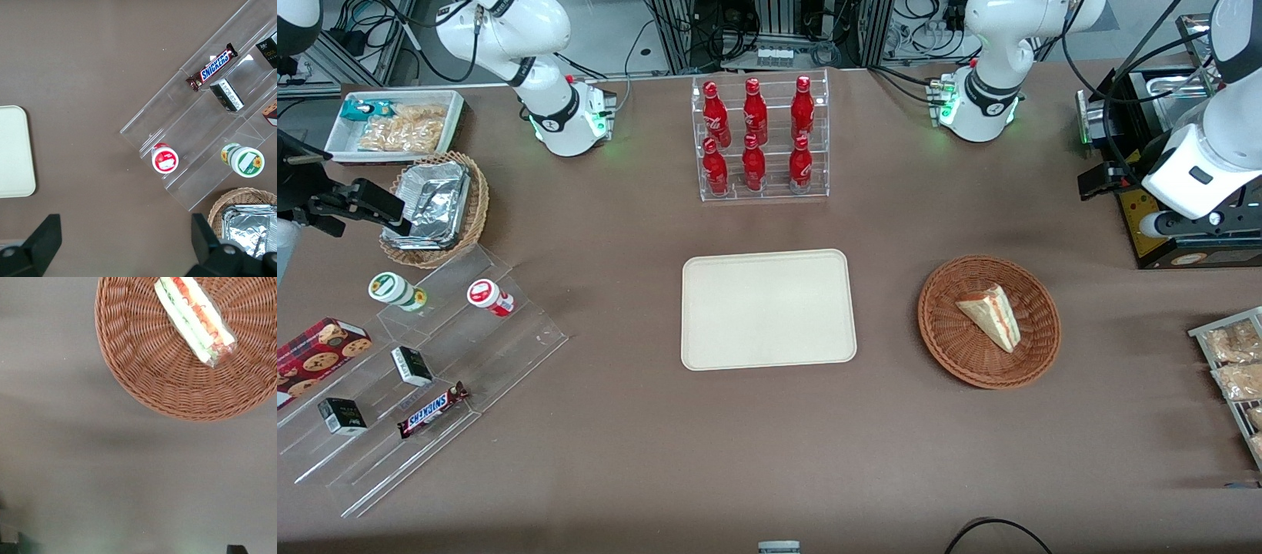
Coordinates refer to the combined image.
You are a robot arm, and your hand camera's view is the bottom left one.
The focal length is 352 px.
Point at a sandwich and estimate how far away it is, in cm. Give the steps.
Pixel: (195, 313)
Edges: (175, 327), (211, 301)
Size in pixels = √((211 − 175)² + (327 − 301)²) = 44 px
Physical size ≈ 5.1 cm
Depth = focal length × physical size ÷ size in pixels = 352 × 5.1 ÷ 44 = 40.8 cm
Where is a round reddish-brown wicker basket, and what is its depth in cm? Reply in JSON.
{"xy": [131, 369], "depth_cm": 52.0}
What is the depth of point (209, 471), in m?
0.620
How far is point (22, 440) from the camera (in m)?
0.625
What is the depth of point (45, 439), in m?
0.620
